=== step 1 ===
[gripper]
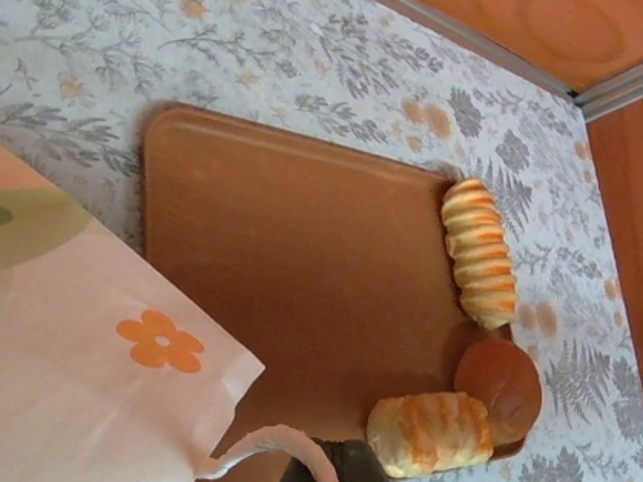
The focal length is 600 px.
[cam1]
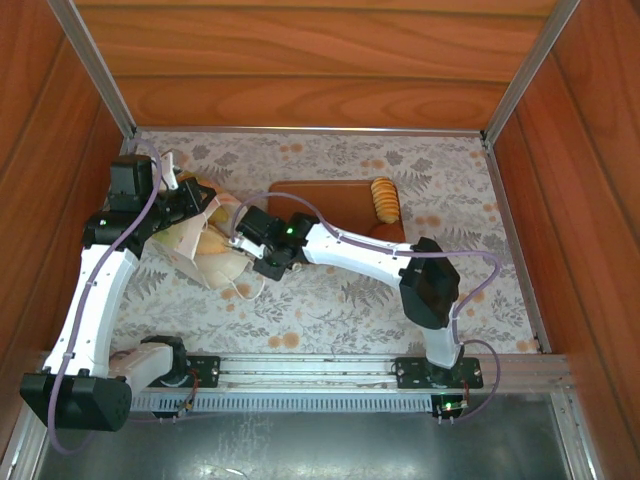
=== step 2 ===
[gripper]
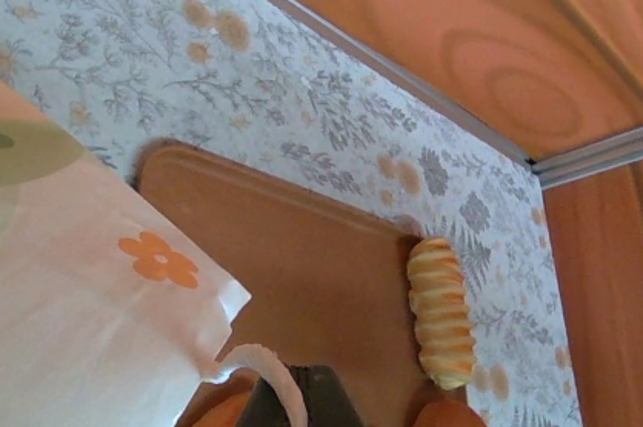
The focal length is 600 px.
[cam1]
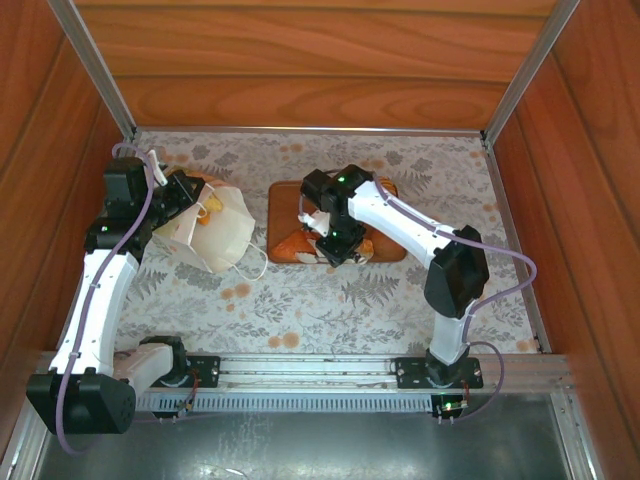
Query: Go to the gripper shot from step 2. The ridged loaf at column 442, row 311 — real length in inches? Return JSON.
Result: {"estimate_in": 5.7}
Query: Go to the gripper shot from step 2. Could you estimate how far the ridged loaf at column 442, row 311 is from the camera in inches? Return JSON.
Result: {"estimate_in": 22.4}
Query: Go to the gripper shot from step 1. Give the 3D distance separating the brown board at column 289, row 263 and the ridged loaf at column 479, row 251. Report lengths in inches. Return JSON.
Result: {"estimate_in": 7.9}
